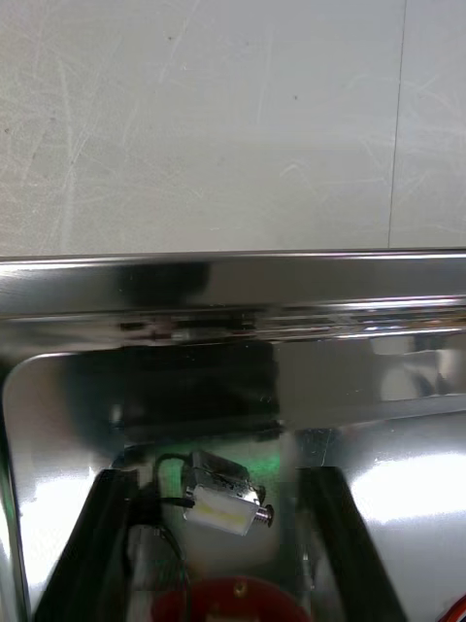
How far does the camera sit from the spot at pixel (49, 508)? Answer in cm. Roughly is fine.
11
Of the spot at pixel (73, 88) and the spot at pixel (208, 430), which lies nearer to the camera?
spot at pixel (73, 88)
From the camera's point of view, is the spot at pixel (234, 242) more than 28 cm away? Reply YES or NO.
NO
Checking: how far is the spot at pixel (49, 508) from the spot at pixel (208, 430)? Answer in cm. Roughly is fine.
5
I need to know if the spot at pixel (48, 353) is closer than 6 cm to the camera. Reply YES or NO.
NO
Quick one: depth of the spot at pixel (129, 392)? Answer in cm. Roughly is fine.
11
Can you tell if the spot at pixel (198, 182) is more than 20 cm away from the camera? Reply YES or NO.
NO
